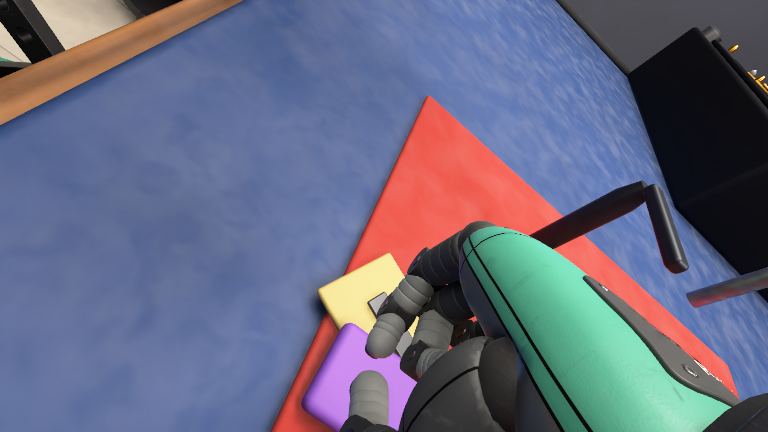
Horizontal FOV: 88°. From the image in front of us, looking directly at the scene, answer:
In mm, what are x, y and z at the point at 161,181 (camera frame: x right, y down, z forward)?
(-143, -22, 256)

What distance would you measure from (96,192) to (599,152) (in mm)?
915

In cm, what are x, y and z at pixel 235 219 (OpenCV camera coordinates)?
(-10.2, 0.2, 27.5)

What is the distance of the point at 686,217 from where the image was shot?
3.372 feet

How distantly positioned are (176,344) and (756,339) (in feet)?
3.90

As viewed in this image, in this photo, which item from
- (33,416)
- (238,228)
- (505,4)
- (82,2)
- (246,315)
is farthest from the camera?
(82,2)

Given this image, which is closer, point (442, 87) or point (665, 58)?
point (442, 87)

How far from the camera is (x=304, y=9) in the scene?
45.2cm

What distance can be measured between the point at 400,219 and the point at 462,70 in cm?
38.0

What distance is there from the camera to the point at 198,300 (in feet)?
0.77

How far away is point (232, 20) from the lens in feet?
1.22

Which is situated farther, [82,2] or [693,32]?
[693,32]

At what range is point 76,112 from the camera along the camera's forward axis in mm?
246

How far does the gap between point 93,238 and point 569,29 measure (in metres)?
1.55

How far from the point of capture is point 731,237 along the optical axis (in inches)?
40.44

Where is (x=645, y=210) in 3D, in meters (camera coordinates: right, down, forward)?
(0.570, -0.012, 0.868)

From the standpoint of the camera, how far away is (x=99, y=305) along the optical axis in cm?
20.5

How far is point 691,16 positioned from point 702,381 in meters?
2.83

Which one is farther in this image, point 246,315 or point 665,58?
point 665,58

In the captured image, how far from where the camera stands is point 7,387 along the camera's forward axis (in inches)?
6.77

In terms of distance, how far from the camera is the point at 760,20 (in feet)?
6.78

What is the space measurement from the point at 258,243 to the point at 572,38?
141.1cm

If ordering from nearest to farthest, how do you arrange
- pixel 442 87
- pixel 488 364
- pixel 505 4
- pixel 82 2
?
pixel 488 364 → pixel 442 87 → pixel 505 4 → pixel 82 2
